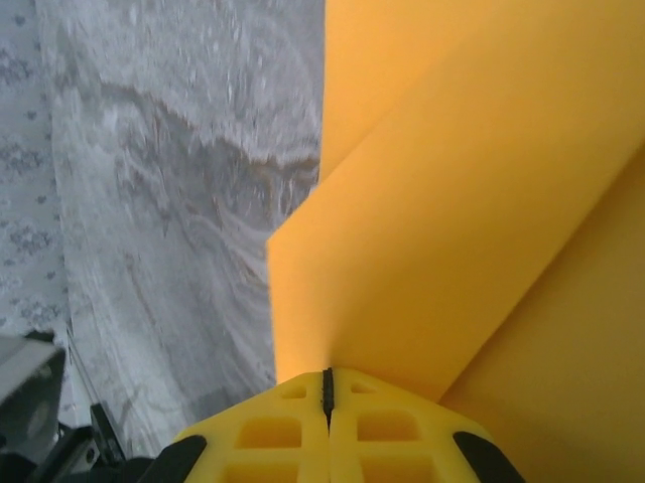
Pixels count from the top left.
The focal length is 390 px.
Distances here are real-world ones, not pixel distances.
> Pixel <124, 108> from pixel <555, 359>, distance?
About 10in, straight-line.
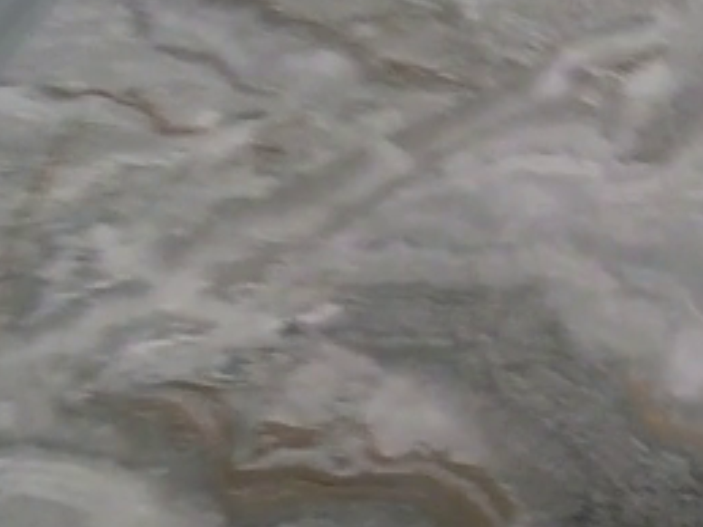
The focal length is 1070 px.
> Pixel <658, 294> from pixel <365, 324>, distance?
About 2in, straight-line.
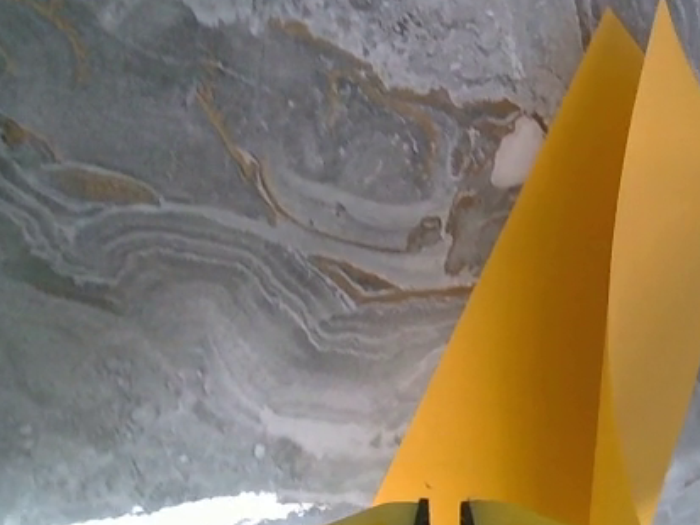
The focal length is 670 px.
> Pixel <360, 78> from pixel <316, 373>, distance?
About 2in, straight-line.
